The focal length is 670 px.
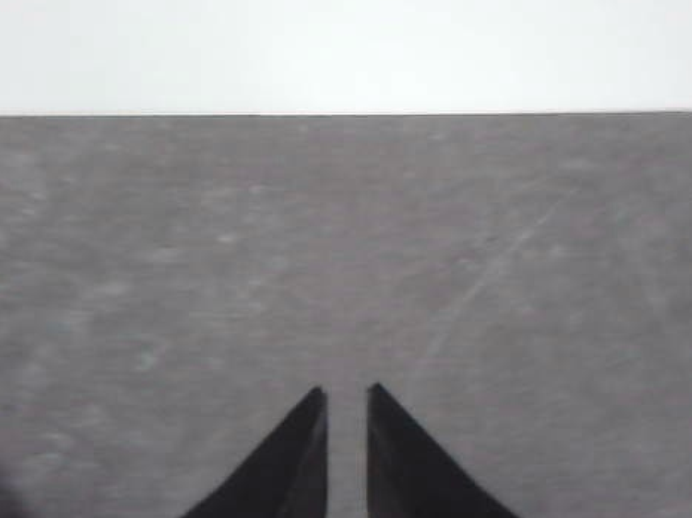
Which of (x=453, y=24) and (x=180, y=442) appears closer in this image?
(x=180, y=442)

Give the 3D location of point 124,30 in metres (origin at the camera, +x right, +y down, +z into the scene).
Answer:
(-0.219, -0.226, 0.661)

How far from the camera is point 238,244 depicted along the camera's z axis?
0.464m

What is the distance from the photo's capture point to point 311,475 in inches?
3.82

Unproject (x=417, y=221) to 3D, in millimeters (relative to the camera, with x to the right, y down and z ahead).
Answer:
(53, -28, 501)

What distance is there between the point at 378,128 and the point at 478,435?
0.429 m

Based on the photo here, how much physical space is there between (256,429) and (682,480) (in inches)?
7.33

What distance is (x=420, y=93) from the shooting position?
2.323ft

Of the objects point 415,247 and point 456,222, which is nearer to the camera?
point 415,247

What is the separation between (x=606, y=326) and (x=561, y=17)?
40.9 centimetres

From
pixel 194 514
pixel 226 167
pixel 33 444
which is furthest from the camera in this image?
pixel 226 167

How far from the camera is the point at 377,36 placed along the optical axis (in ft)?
2.220

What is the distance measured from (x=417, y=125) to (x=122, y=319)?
0.406 m

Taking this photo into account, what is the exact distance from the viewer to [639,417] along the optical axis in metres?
0.322

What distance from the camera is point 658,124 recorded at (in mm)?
711

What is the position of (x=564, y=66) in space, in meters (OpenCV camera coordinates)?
(0.228, -0.201, 0.700)

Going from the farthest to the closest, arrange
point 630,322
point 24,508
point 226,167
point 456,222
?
point 226,167 → point 456,222 → point 630,322 → point 24,508

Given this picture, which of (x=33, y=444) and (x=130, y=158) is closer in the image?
(x=33, y=444)

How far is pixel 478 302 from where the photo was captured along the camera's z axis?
1.333 feet

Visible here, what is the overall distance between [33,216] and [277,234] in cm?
18.4

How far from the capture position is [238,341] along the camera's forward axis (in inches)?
14.48

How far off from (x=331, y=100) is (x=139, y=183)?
242mm

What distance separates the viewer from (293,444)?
0.322 feet
